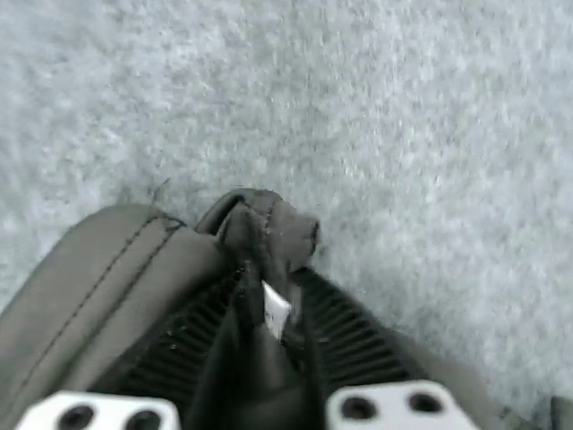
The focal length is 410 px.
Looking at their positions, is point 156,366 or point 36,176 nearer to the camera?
point 156,366

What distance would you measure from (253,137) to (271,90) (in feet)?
0.059

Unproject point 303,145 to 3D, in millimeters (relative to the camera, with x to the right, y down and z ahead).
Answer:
(9, -22, 137)

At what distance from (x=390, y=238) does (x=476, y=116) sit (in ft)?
0.218

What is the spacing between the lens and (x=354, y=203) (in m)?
0.140

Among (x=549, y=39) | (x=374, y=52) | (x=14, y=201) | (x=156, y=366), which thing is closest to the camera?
(x=156, y=366)

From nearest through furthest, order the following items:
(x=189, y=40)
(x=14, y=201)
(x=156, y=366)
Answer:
(x=156, y=366) < (x=14, y=201) < (x=189, y=40)

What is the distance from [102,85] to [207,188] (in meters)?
0.042

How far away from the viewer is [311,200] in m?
0.135

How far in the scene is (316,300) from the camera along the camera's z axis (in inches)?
4.28

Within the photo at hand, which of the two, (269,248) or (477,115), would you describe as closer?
(269,248)

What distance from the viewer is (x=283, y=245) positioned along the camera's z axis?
0.407 feet

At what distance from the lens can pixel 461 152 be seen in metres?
0.159

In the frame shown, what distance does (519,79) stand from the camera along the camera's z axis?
0.579 feet

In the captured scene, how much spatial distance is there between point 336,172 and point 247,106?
0.122ft

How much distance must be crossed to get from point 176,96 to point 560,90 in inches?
6.73

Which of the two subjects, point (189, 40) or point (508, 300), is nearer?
point (189, 40)

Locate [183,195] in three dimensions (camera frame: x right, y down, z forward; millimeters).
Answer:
(-27, -4, 122)

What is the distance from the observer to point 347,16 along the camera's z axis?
15.2 cm

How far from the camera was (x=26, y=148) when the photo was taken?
11.1 cm

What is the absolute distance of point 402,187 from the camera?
14.7 centimetres

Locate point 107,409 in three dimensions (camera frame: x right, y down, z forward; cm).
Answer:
(-2.9, 3.5, 7.2)

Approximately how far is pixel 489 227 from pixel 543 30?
10.3 cm
